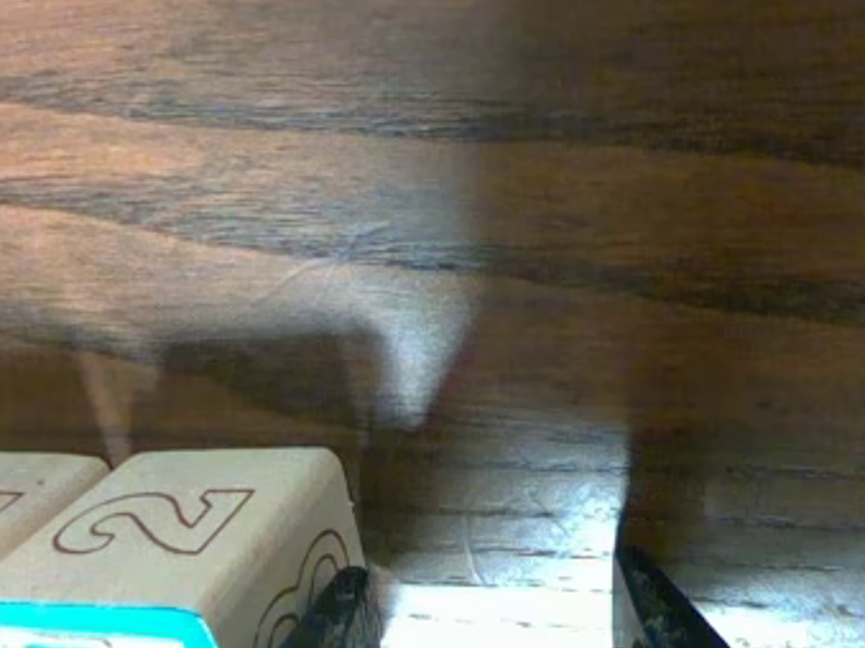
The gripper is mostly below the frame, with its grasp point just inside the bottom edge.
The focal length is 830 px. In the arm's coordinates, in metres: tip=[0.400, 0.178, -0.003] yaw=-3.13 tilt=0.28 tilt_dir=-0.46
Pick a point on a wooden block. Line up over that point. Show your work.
Wooden block: at (126, 623)
Where the gripper would land: (485, 594)
Error right in the picture ~ -0.026 m
Error up in the picture ~ 0.013 m, ignoring height (the point only appears below the landing spot because of the viewpoint)
Picture right, in the arm's axes = (cos(yaw), sin(yaw)) = (cos(-3.13), sin(-3.13)) = (-1.000, -0.012)
Picture up, in the arm's axes = (-sin(yaw), cos(yaw)) = (0.012, -1.000)
Move = error right * picture right + error up * picture up = -0.026 * (-1.000, -0.012) + 0.013 * (0.012, -1.000) = (0.026, -0.013) m
Goal = tip + move = (0.400, 0.178) + (0.026, -0.013) = (0.426, 0.165) m
Distance to move = sqrt(0.026**2 + (-0.013)**2) = 0.029 m
Lined up already (within 0.02 m)? 0.029 >= 0.02, so no
